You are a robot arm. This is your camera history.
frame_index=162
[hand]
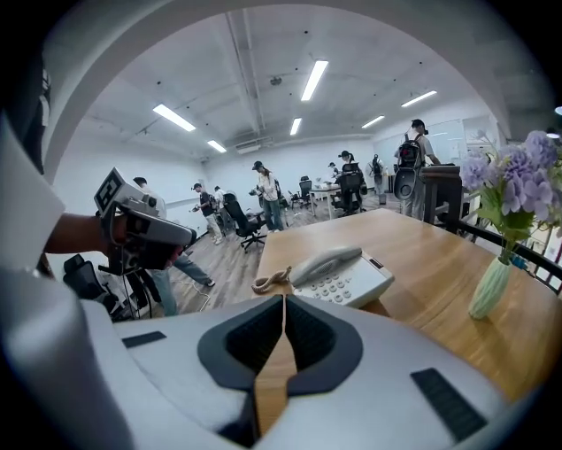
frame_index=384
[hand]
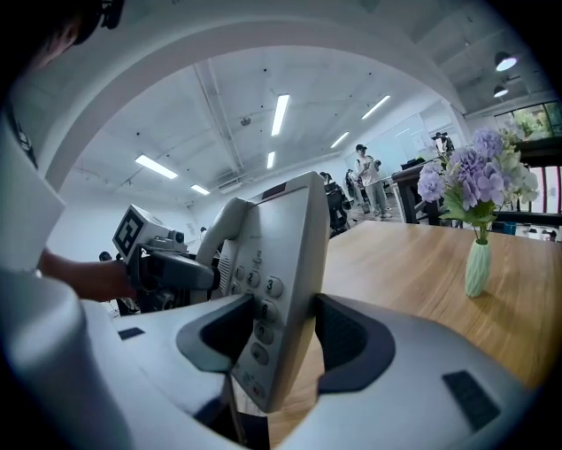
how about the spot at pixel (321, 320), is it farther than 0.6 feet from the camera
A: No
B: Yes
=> A: No
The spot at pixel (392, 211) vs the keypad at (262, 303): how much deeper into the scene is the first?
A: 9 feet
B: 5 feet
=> A: 9 feet
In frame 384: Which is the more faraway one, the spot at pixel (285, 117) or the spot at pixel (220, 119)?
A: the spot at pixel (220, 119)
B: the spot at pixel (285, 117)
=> B: the spot at pixel (285, 117)
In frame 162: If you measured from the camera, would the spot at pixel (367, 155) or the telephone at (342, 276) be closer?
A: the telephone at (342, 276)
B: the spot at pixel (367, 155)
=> A: the telephone at (342, 276)
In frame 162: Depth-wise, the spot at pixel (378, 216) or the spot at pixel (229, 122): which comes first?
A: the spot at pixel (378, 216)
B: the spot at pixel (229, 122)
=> A: the spot at pixel (378, 216)
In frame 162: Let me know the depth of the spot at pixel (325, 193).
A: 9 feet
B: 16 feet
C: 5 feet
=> A: 9 feet
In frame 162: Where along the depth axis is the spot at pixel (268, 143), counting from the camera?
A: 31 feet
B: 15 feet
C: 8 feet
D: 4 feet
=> B: 15 feet
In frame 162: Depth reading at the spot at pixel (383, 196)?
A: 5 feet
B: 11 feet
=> B: 11 feet
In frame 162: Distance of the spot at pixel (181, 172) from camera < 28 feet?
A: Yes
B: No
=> A: Yes
